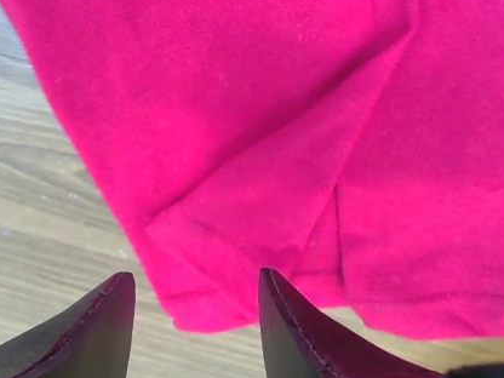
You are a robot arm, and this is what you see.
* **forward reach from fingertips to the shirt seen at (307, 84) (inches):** 2.3
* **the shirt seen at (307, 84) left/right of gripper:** right
